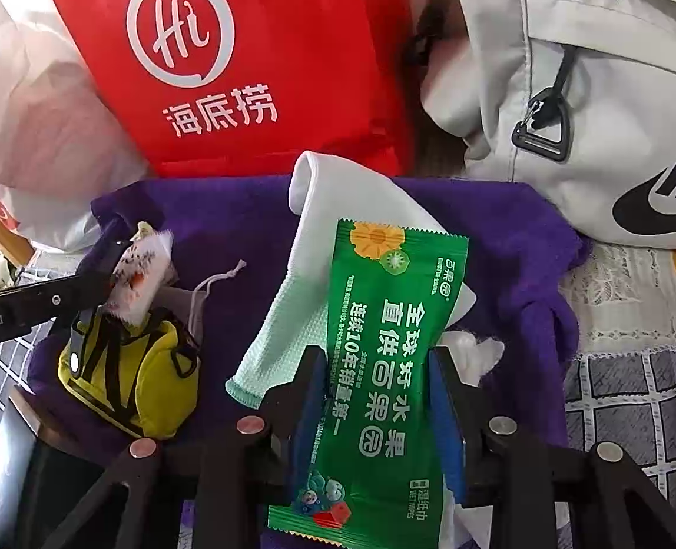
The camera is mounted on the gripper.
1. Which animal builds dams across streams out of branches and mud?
Beavers build dams out of branches and mud.
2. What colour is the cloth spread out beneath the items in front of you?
The cloth is purple.
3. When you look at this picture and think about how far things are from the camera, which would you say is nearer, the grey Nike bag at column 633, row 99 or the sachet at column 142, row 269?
the grey Nike bag
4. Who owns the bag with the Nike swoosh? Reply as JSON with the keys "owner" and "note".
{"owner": null, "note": "I can't tell who owns the bag from a photo."}
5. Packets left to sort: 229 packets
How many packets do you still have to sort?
I still have 229 packets to sort.
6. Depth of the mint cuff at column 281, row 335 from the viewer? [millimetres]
149 millimetres
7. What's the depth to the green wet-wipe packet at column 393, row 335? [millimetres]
124 millimetres
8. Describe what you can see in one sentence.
My gripper is around a green packet of wet wipes above a purple cloth, with a white fabric item, a small yellow bag, a red Hi-branded bag and a pale Nike bag nearby.
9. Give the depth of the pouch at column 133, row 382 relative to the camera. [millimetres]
180 millimetres
